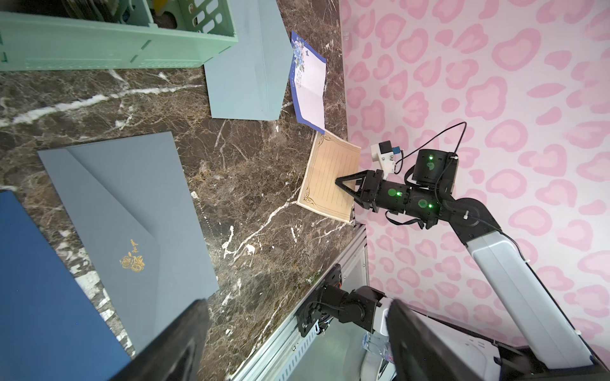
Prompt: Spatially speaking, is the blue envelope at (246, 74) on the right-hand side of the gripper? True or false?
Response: false

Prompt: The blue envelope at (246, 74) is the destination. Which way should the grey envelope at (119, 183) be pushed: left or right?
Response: right

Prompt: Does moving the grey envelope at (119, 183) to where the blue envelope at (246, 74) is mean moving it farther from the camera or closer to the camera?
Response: farther

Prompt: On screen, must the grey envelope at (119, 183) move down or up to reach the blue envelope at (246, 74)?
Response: up

